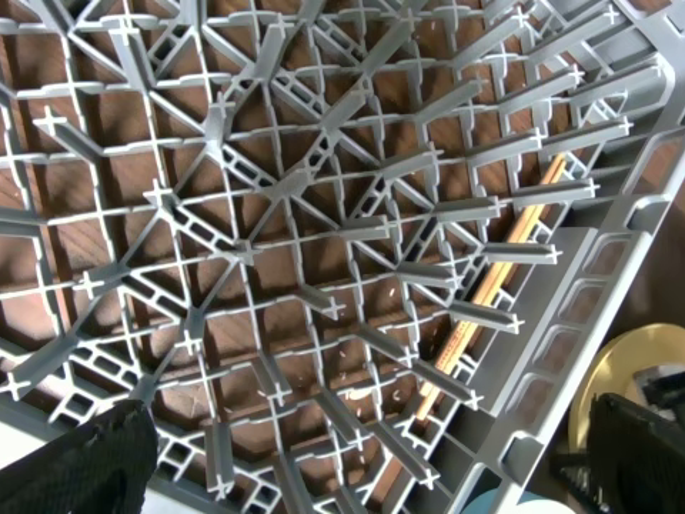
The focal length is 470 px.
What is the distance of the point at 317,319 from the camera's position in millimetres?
330

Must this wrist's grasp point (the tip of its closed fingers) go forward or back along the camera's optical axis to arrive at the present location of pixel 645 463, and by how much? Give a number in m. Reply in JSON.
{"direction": "back", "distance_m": 0.024}

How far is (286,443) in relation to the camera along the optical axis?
0.326 m

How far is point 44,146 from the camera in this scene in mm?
278

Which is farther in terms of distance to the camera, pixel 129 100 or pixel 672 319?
pixel 672 319

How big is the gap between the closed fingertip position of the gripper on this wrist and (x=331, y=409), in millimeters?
225

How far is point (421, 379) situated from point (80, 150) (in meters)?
0.255

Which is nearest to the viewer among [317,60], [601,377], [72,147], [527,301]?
[72,147]

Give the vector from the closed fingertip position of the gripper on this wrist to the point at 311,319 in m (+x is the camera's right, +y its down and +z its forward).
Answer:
(-0.025, 0.010, 0.233)

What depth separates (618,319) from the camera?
41.8 cm

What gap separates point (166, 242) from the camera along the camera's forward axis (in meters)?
0.298

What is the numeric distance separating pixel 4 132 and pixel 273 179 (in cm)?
15.3

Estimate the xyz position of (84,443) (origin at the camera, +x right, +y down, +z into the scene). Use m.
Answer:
(-0.041, 0.029, 0.075)

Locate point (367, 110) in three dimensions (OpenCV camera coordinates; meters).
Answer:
(0.018, -0.104, 0.330)

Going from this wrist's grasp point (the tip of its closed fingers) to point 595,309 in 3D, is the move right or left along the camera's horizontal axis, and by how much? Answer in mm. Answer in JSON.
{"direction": "right", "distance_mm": 165}

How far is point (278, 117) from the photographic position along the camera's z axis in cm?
31.8

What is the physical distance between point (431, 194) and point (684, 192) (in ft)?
0.956

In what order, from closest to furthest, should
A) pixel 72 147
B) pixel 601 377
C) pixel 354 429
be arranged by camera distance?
1. pixel 72 147
2. pixel 354 429
3. pixel 601 377

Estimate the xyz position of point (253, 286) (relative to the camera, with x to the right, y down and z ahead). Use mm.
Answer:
(-60, 20, 317)

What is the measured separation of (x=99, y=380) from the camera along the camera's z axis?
29.0 centimetres

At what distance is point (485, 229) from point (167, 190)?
0.771 feet

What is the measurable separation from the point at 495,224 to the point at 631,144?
0.432 ft

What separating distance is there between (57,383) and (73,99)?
0.548 ft

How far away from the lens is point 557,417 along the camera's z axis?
0.283 meters

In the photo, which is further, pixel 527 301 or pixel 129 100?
pixel 527 301

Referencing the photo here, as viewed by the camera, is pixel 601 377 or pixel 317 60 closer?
pixel 317 60

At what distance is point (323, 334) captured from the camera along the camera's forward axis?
33.1cm
